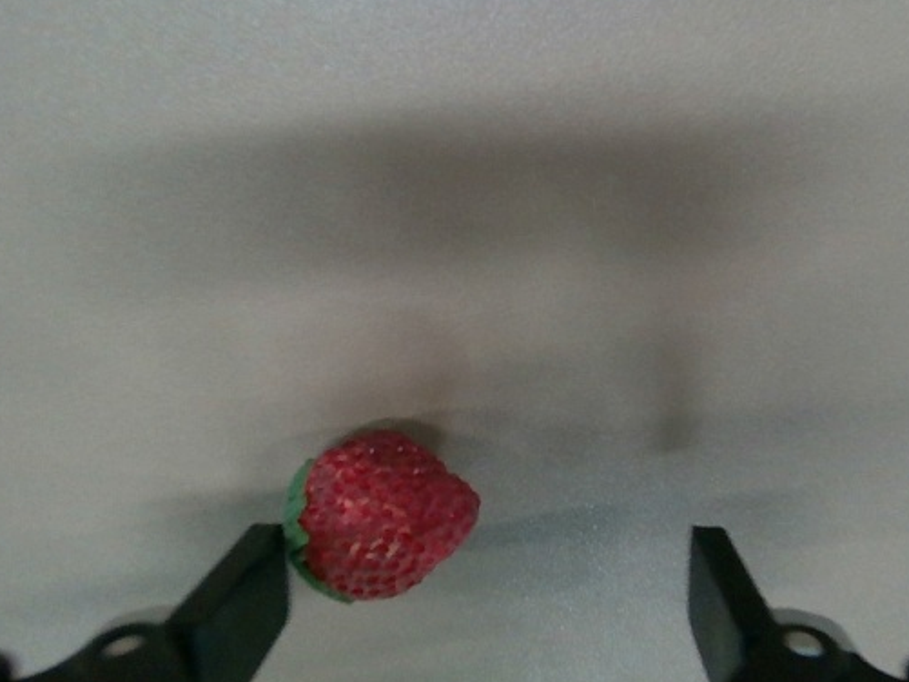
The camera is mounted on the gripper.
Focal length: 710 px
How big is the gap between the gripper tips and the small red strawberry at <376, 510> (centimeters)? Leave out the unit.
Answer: 4.2
